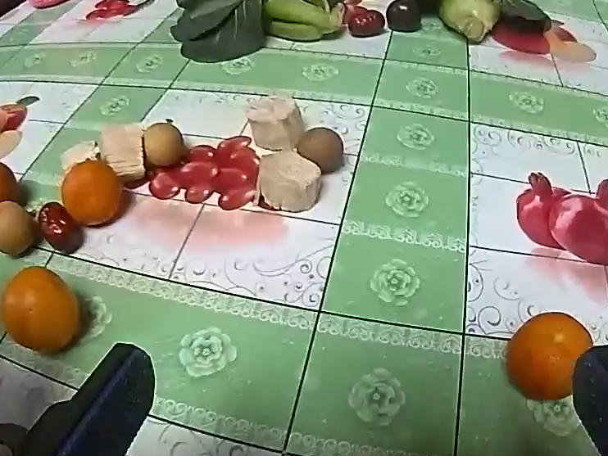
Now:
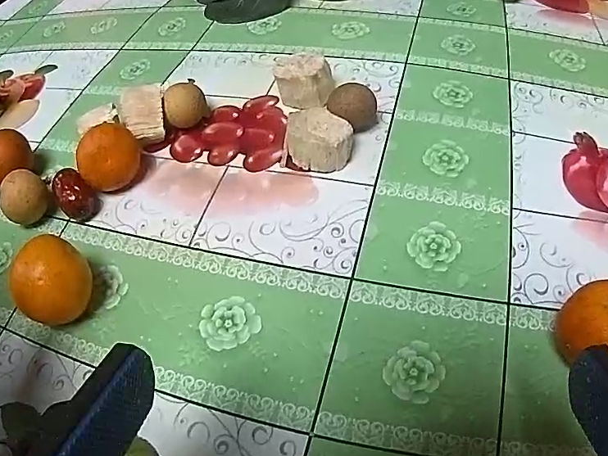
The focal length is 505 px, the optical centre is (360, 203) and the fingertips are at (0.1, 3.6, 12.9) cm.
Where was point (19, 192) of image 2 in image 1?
[7, 224]
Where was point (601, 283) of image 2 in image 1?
[549, 316]
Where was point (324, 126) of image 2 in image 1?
[294, 169]
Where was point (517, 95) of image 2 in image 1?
[476, 137]
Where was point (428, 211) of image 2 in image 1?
[390, 249]
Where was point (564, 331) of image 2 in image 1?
[514, 360]
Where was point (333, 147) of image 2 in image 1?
[302, 189]
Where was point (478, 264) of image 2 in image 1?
[435, 298]
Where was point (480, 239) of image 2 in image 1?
[438, 275]
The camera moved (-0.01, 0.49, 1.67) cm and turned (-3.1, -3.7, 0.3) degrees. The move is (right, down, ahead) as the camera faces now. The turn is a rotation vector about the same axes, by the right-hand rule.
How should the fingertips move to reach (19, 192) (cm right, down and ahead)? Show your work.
Same point in image 1: (7, 224)
Lens distortion: too large to triangulate
Depth by eye ≈ 19.0 cm
Right of the camera ≈ -15.4 cm
Down from the camera ≈ -0.5 cm
From the fingertips = (right, down, depth) − fingertips = (-15.4, -0.5, 19.0) − (0.1, 3.6, 12.9) = (-15.5, -4.1, 6.1) cm
Between the fingers? no
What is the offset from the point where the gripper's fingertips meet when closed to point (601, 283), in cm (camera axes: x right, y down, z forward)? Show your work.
Same point in image 1: (549, 316)
Lens distortion: too large to triangulate
Depth by eye ≈ 15.2 cm
Right of the camera ≈ 8.0 cm
Down from the camera ≈ 2.6 cm
From the fingertips = (right, down, depth) − fingertips = (8.0, 2.6, 15.2) − (0.1, 3.6, 12.9) = (7.9, -1.0, 2.3) cm
Between the fingers? no
